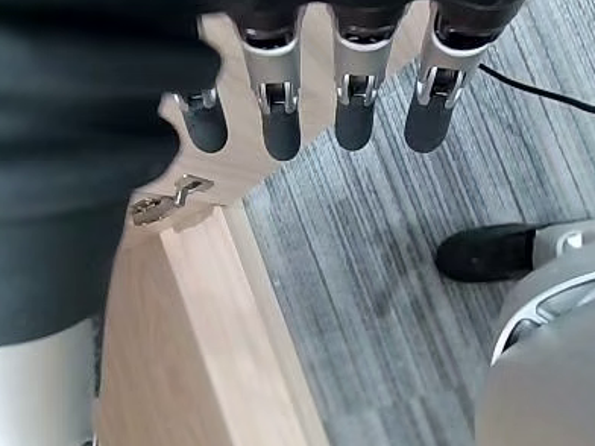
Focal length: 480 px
need distance the surface at <465, 367> to the surface at <591, 395>
Report lengths in centimetres. 51.3 cm.
Which object has the greater depth, the surface at <368, 263> or the surface at <591, 395>? The surface at <368, 263>.
What's the z-distance of the surface at <196, 251> from the camera in centimetres? 67.1 cm.
Kindly provide the distance between the surface at <368, 263> and the surface at <284, 167>. Report lengths in centimetres. 18.1 cm.
How long would a straight line from the surface at <349, 404> to the surface at <460, 317> be in centimetres? 19.2 cm.
what depth is the surface at <460, 317> at
Report lengths in centimetres. 61.6 cm.
If I'm looking through this camera, how far away is the surface at <284, 167> in centimetres? 69.8 cm.
